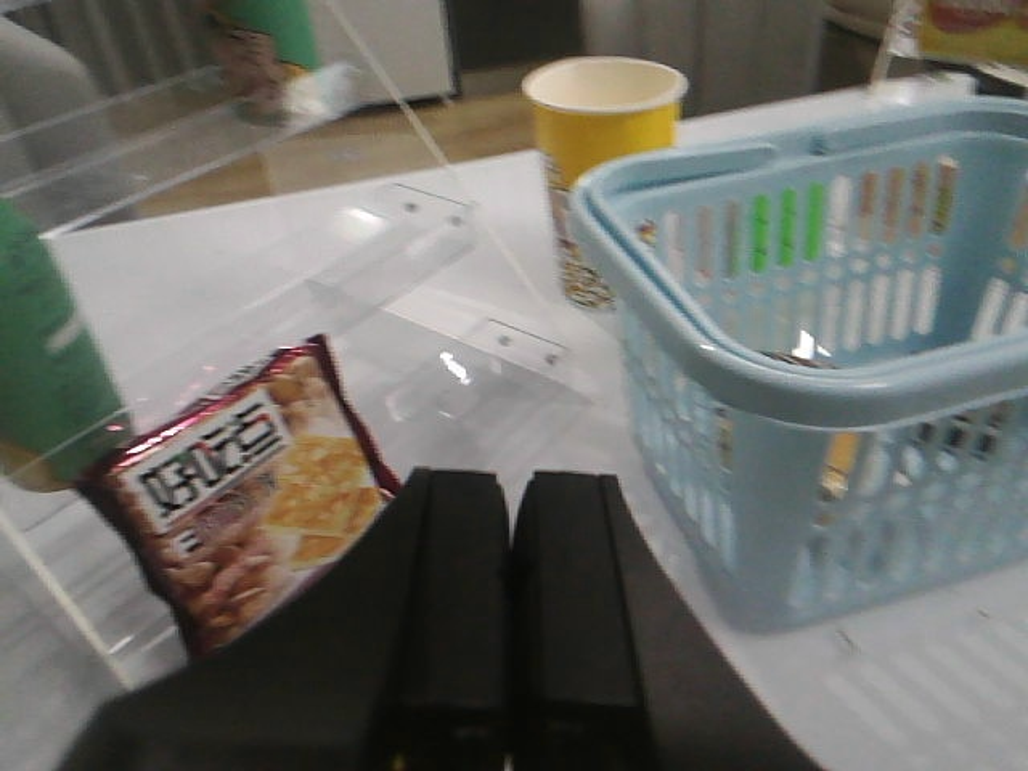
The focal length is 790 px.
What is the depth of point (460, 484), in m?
0.108
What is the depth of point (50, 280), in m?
0.353
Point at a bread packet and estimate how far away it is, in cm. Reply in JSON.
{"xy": [236, 501], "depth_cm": 39.9}
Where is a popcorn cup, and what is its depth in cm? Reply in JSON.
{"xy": [601, 108], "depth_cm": 56.1}
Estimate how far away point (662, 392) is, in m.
0.420
